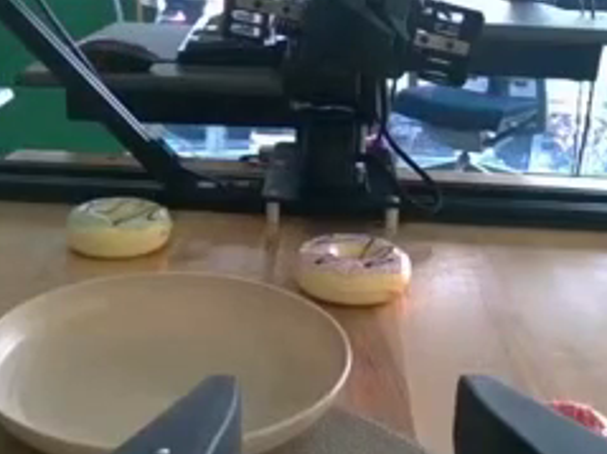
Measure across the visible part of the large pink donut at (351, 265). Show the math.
Physical span ≈ 8.1 cm
Opposite edges: (295, 270), (410, 270)
Span in the image = 410 - 295 = 115 px
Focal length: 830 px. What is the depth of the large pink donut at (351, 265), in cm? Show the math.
Depth = focal length · physical span / span in the image = 830 · 8.1 / 115 = 58.5 cm
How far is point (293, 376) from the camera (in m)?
0.452
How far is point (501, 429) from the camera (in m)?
0.088
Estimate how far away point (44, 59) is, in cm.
73.1
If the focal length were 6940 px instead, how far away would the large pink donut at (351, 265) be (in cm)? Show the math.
Depth = focal length · physical span / span in the image = 6940 · 8.1 / 115 = 488.8 cm
